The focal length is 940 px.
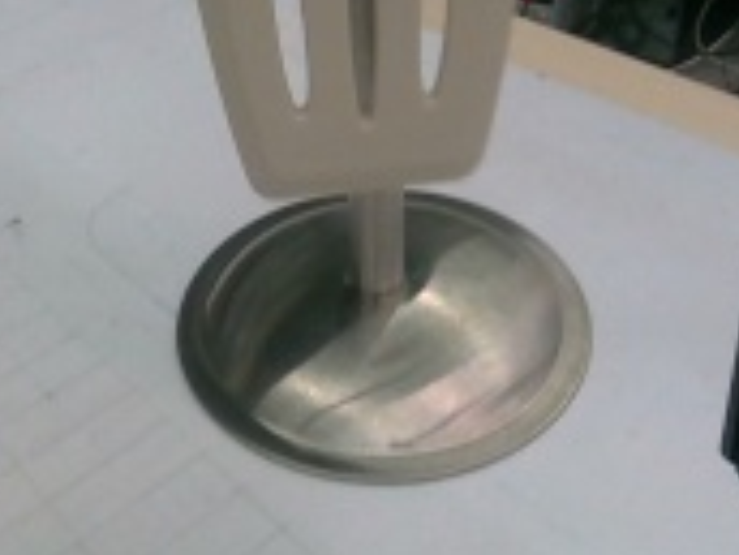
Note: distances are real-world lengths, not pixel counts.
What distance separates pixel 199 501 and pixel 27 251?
15.1 centimetres

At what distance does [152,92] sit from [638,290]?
26.0cm

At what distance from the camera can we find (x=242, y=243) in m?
0.374

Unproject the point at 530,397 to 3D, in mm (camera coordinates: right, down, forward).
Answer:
(51, 39, 312)

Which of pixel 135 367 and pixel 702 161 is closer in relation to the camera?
pixel 135 367

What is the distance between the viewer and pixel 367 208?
30.8 centimetres

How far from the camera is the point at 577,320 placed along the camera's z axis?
0.339 meters

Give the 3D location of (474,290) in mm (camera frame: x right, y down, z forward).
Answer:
(36, 5, 340)

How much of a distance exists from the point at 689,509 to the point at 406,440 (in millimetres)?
84

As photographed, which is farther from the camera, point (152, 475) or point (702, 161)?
point (702, 161)

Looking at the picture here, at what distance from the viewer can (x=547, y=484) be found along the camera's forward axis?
0.291 meters

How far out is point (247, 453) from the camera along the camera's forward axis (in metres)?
0.299

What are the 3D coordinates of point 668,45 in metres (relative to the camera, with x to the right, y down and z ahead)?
(0.513, -0.405, 1.696)

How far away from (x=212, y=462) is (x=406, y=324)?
0.265ft

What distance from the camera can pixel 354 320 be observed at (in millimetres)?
329

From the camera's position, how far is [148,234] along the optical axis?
1.259 feet

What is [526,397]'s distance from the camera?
31.1cm

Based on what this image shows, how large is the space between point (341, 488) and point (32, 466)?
101 millimetres

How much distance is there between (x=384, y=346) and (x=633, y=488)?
0.289 feet

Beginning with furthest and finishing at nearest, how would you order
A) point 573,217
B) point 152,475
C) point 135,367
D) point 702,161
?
point 702,161, point 573,217, point 135,367, point 152,475

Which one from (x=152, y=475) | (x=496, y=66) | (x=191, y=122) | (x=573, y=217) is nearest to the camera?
(x=496, y=66)

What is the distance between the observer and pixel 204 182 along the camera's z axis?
411 mm

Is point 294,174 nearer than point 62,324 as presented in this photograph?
Yes
